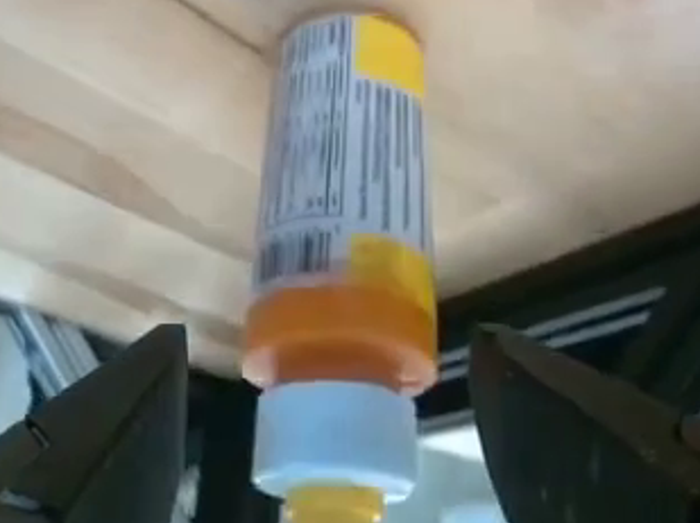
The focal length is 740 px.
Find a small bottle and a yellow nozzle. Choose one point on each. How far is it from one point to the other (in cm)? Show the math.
Small bottle: at (340, 311), depth ≈ 12.2 cm
Yellow nozzle: at (336, 512), depth ≈ 11.4 cm
Gap in the image plane ≈ 3.0 cm
Depth gap = 12.2 - 11.4 = 0.8 cm
Distance = sqrt(gap in the image plane^2 + depth gap^2) = sqrt(3.0^2 + 0.8^2) = 3.1 cm
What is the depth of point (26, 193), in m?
0.23
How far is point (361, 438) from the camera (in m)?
0.12
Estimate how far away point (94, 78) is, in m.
0.18
